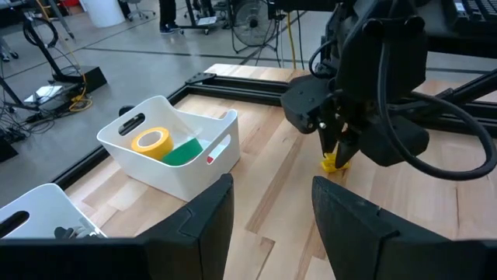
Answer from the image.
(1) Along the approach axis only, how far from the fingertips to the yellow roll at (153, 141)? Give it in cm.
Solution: 29.3
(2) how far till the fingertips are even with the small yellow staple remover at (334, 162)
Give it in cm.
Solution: 23.3
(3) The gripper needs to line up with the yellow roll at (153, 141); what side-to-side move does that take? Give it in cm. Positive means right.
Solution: -17.2
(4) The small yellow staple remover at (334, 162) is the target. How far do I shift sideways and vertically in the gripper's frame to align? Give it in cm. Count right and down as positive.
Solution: (10.9, 9.6)
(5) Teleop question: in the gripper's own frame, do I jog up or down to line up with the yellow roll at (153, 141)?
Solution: down
